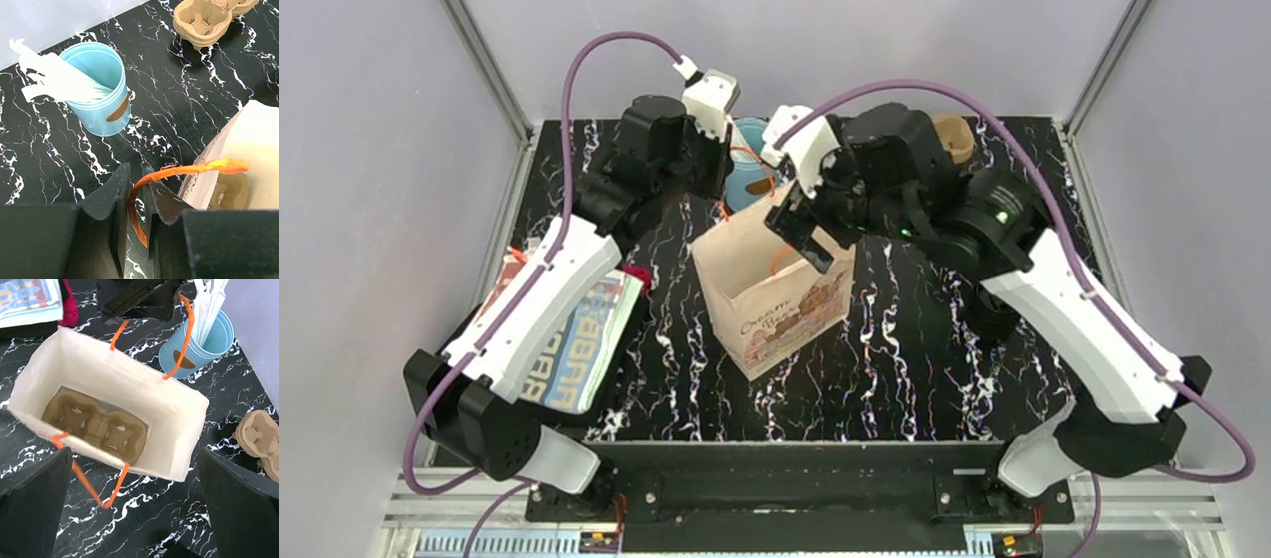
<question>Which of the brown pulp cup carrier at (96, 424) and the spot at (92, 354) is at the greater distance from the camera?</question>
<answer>The brown pulp cup carrier at (96, 424).</answer>
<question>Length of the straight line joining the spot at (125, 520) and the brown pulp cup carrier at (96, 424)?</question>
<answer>22.5 cm.</answer>
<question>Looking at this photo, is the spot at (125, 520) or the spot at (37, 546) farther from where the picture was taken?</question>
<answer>The spot at (125, 520).</answer>
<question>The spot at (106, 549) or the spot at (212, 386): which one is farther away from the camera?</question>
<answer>The spot at (212, 386).</answer>
